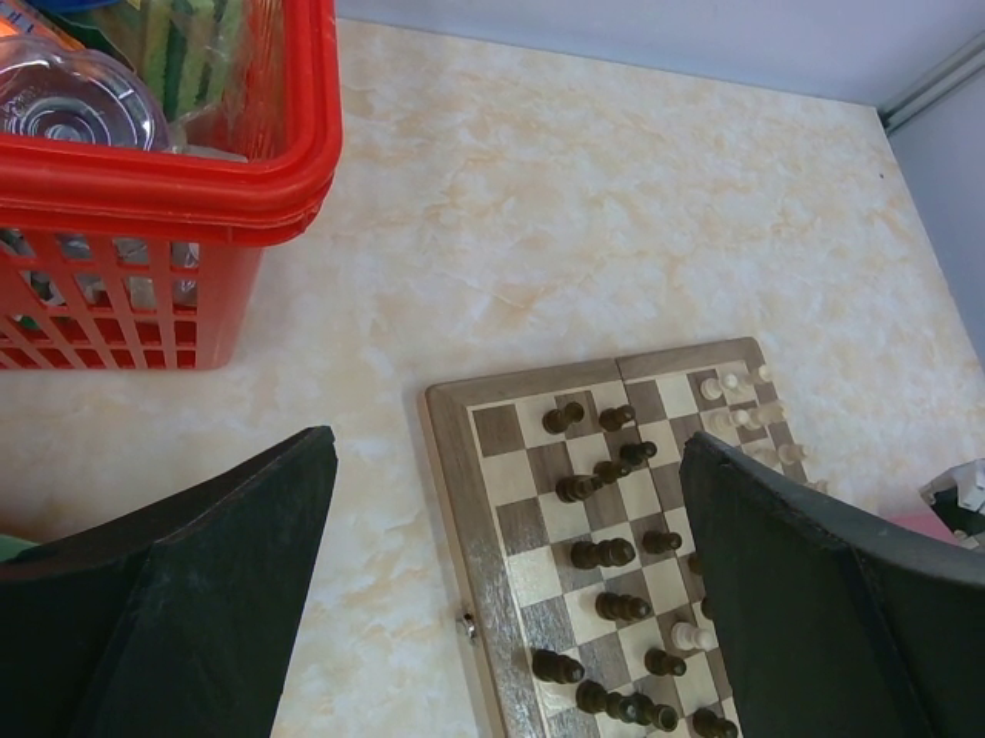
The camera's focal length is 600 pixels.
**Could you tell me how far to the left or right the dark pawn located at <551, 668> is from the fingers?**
About 2.8cm right, I think.

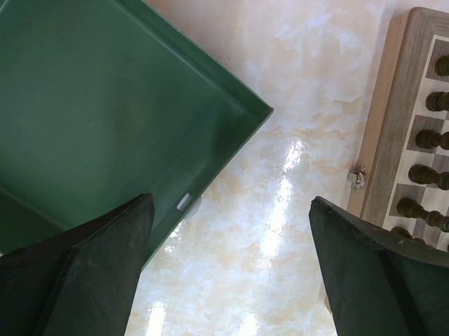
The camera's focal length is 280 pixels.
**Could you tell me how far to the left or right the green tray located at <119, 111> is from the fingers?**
About 9.0cm left, I think.

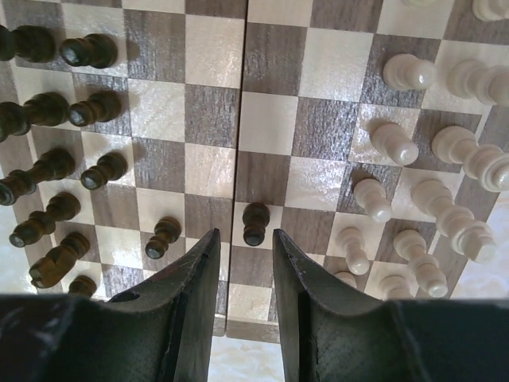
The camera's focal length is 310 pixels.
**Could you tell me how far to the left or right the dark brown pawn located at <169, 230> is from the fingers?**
About 4.7cm left, I think.

